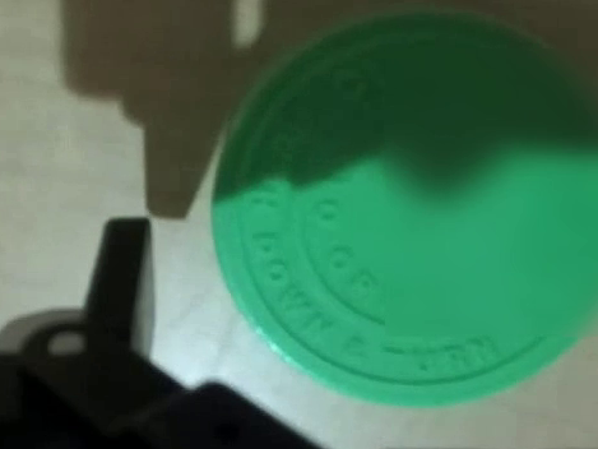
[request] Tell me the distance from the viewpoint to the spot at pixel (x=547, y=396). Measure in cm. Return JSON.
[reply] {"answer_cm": 19.0}
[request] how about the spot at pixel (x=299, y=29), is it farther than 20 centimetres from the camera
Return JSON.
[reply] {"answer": false}
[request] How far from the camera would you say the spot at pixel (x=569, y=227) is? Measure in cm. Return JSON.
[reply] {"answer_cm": 16.1}
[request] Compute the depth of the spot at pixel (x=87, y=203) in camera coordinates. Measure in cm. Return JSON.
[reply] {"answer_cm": 17.7}
